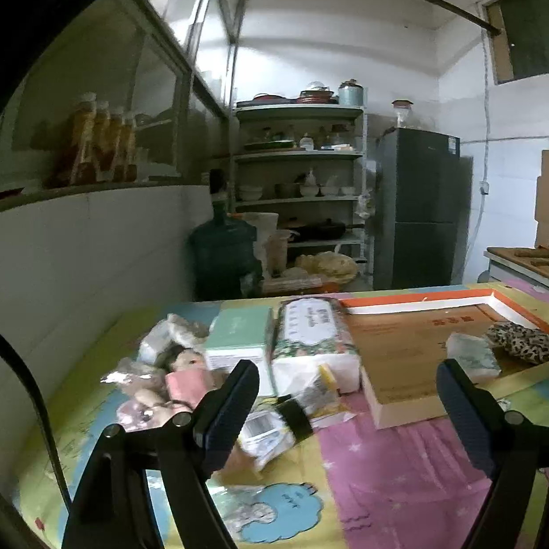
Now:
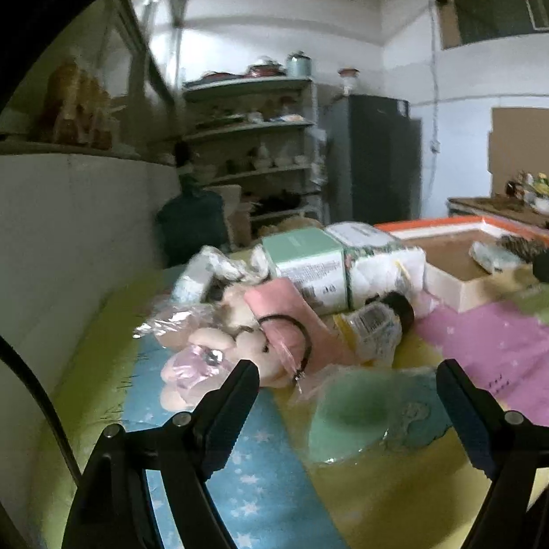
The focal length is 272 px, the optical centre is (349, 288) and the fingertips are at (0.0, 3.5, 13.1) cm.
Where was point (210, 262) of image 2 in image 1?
[169, 330]
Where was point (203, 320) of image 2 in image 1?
[146, 383]
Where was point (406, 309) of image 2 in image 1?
[302, 421]
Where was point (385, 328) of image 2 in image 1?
[268, 436]
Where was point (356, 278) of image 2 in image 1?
[278, 375]
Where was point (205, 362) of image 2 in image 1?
[139, 416]
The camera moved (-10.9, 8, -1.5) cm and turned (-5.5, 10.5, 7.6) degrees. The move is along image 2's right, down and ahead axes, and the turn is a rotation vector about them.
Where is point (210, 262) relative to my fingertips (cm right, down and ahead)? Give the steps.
Same point in image 1: (169, 330)
Lens distortion: too large to triangulate
Estimated depth ≈ 23.5 cm
Right of the camera ≈ -13.2 cm
Down from the camera ≈ -2.5 cm
From the fingertips = (right, down, depth) - fingertips = (-13.2, -2.5, 23.5) - (0.0, 3.5, 13.1) = (-13.2, -6.0, 10.4) cm
Between the fingers? no
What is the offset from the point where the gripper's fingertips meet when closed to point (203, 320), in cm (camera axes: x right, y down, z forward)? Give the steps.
Same point in image 1: (146, 383)
Lens distortion: too large to triangulate
Estimated depth ≈ 18.9 cm
Right of the camera ≈ -11.3 cm
Down from the camera ≈ 2.5 cm
From the fingertips = (right, down, depth) - fingertips = (-11.3, 2.5, 18.9) - (0.0, 3.5, 13.1) = (-11.3, -1.0, 5.8) cm
Between the fingers? no
